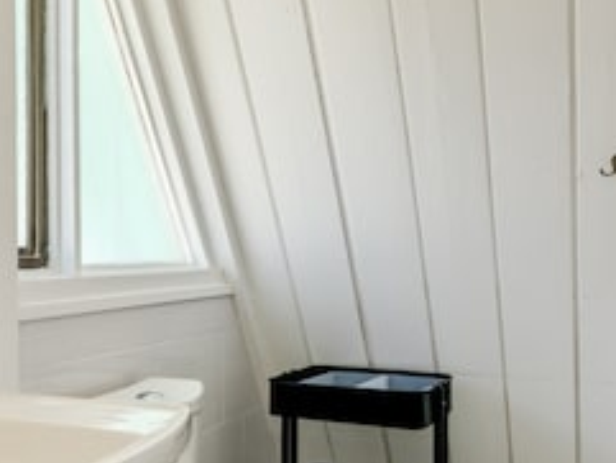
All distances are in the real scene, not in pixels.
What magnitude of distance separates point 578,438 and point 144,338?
1.18 metres

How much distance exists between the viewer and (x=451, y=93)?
159 centimetres

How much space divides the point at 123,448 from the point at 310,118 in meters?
1.10

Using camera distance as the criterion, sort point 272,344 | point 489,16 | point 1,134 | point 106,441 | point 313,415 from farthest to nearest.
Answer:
point 272,344
point 313,415
point 489,16
point 1,134
point 106,441

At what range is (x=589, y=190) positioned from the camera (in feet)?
5.27

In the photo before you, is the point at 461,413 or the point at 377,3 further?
the point at 461,413

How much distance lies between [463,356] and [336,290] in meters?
0.40

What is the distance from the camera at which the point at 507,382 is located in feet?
6.37

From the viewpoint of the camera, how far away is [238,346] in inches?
84.6

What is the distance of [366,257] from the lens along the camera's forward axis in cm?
191

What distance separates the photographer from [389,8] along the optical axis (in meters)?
1.54

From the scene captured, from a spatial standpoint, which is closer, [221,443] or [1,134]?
[1,134]

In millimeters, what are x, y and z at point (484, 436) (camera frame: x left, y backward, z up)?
(-502, -2016, -585)

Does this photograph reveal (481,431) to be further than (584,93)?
Yes

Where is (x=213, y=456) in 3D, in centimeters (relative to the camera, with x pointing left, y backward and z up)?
(26, -195, -62)

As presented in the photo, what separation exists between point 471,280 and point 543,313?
0.65 ft

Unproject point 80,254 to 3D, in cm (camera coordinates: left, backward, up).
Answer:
(52, -163, -5)

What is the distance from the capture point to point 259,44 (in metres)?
1.68

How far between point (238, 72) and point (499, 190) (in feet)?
2.24

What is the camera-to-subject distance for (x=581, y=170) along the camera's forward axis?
1.59 meters

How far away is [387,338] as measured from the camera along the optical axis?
2039 millimetres

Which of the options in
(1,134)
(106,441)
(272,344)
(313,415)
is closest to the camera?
(106,441)

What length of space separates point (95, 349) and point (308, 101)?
745mm
